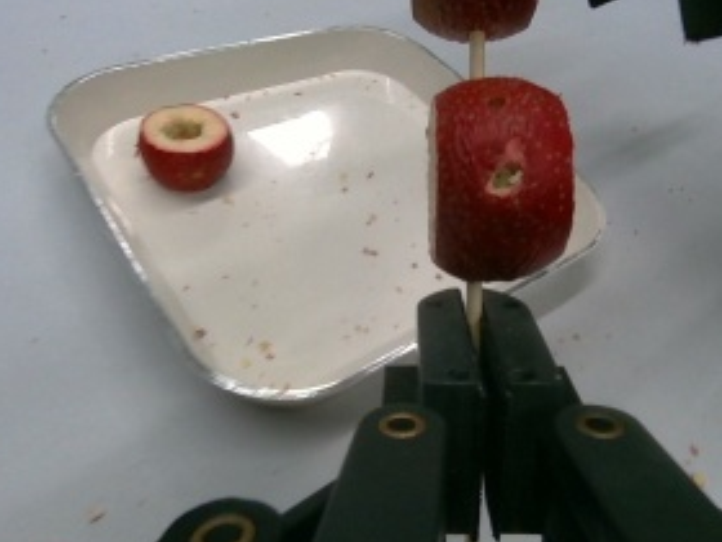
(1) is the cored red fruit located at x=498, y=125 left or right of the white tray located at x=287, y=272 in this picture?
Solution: right
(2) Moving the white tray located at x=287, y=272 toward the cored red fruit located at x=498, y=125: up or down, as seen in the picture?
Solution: up
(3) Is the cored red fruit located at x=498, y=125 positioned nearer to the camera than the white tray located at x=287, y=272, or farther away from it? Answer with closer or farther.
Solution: closer
